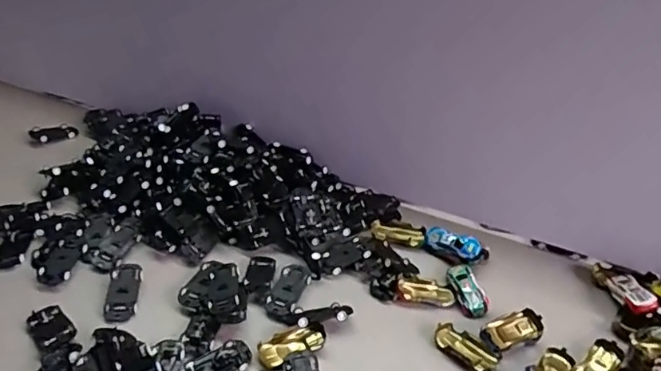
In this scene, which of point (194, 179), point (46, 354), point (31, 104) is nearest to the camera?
point (46, 354)

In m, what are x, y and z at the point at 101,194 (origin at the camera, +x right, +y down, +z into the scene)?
(-0.270, 0.010, 0.616)

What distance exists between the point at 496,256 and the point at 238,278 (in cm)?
29.7

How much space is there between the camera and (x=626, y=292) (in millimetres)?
548

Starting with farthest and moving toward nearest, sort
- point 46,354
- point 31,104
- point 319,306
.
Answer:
point 31,104 → point 319,306 → point 46,354

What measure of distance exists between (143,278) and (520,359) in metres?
0.382

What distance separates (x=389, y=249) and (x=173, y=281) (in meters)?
0.240

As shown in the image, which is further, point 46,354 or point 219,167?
point 219,167

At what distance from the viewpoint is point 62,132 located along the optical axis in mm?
742

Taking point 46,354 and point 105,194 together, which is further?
point 105,194

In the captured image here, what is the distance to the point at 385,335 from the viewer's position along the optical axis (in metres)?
0.514

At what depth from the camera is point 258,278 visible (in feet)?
1.819

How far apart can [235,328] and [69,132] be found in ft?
1.416

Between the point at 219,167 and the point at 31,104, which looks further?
the point at 31,104

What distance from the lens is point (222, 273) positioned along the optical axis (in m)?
0.536

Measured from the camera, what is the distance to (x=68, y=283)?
1.739ft

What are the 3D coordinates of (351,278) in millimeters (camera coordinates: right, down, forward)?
(23, 101, 571)

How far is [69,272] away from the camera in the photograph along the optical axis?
1.746ft

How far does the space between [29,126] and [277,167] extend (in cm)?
38.2

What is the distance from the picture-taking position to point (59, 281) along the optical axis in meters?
0.528

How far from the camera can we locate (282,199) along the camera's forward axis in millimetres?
610

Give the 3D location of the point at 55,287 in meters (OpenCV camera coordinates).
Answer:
(-0.277, 0.103, 0.526)

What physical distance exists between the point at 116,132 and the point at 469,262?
47.4cm
